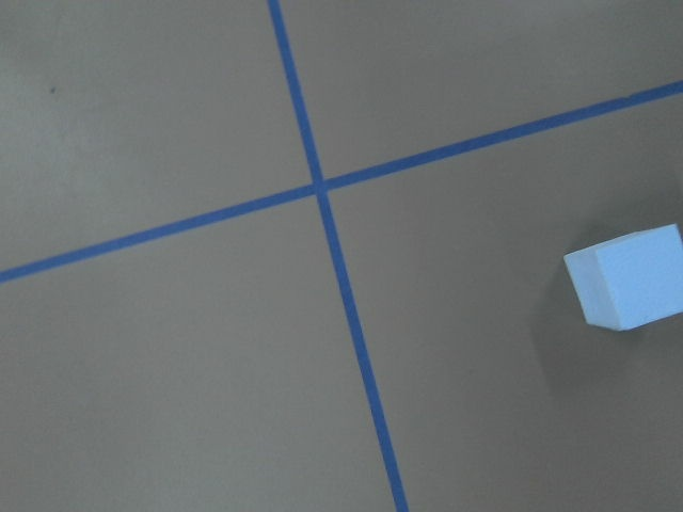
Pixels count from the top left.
From the lens, pixel [261, 306] is about 42.8 cm away.
The distance from pixel [457, 220] to pixel [77, 403] is 36.9 cm.
Pixel [414, 153] sits 42.3 cm from the camera.
In this image, the depth of pixel [136, 479] is roughly 43.1 cm.
Seen from the camera, pixel [77, 403] lies at a depth of 43.8 cm.
From where the picture was taken, pixel [370, 323] is about 42.0 cm away.
A string stretched from pixel [370, 323] to pixel [247, 37] would measure 27.4 cm.
